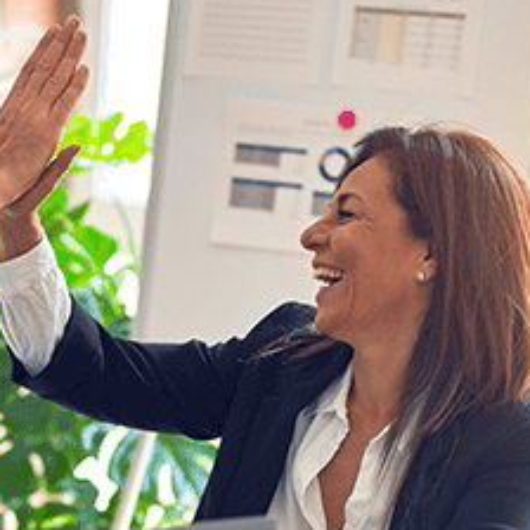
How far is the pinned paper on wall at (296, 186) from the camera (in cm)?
248.2
